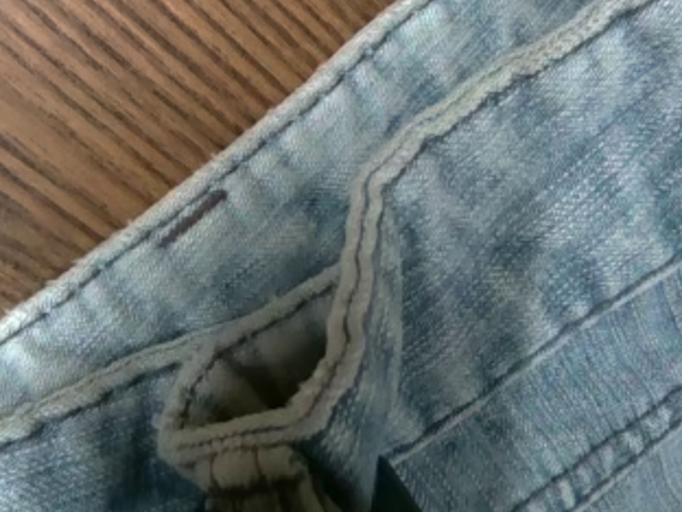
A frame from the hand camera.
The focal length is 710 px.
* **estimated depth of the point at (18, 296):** 9.5 cm.
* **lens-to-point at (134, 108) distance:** 9.5 cm.
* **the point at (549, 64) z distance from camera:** 10.5 cm.
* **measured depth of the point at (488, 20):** 10.5 cm.
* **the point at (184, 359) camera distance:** 9.9 cm.
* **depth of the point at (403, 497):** 8.0 cm.
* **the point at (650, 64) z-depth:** 10.9 cm.
